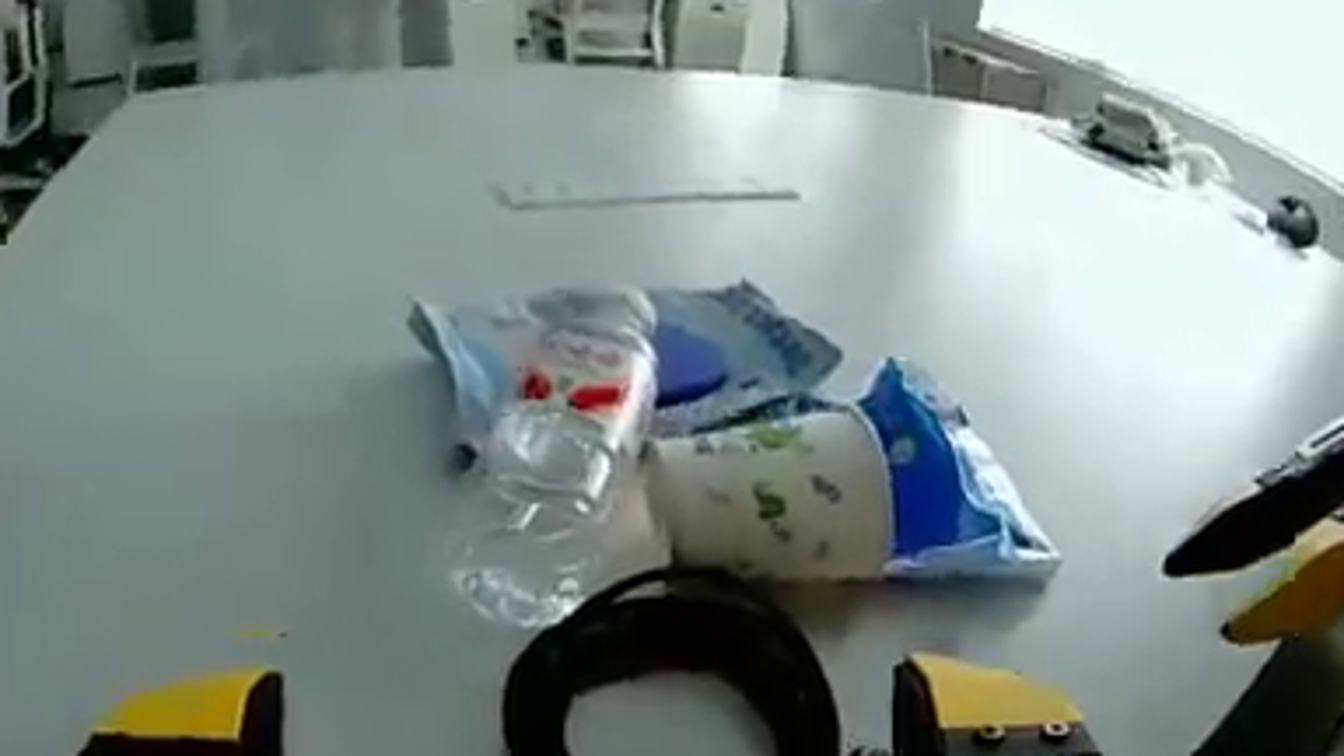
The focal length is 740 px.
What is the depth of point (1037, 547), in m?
0.288
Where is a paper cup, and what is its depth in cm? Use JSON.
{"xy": [771, 498], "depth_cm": 25.1}
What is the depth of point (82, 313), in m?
0.404
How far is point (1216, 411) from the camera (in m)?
0.424
